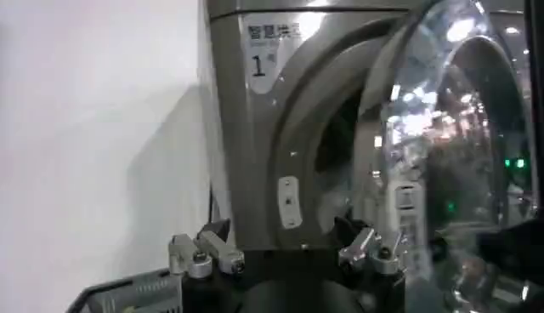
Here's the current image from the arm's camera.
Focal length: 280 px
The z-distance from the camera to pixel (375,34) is 50.9cm.
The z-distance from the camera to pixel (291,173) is 47.6cm.
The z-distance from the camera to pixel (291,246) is 47.1cm.
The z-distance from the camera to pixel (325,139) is 49.4cm.
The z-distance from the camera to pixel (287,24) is 46.6cm.
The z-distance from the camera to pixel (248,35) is 45.3cm.
